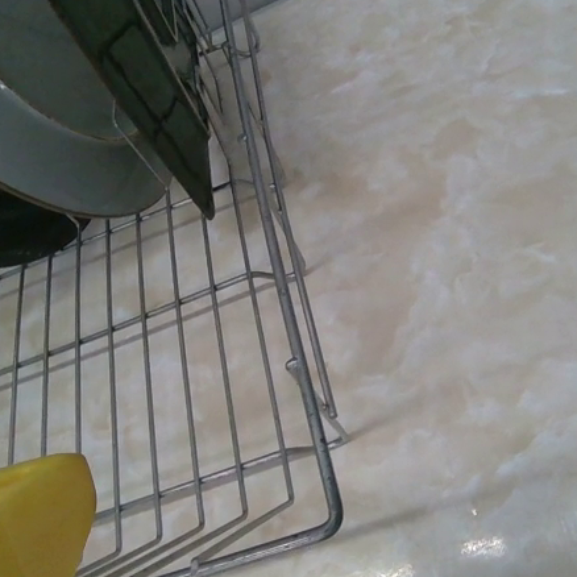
Lining up the fingers on the grey plate at pixel (17,103) means moving them 18.1 cm to the left and 3.9 cm up.
Looking down the gripper's axis, the fingertips are behind the grey plate at pixel (17,103) by 23.2 cm.
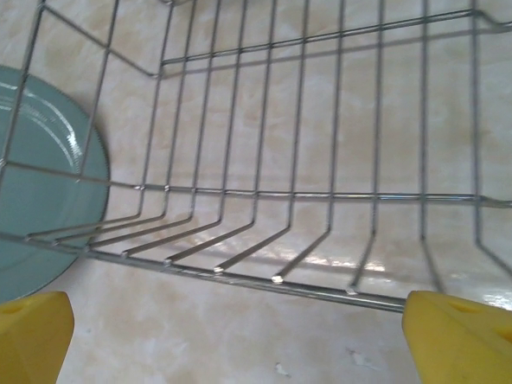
Lining up the fingers on the rack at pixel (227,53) means moving them 0.7 cm to the left and 4.3 cm up.
Looking down the gripper's axis, the fingertips are behind the rack by 25.1 cm.
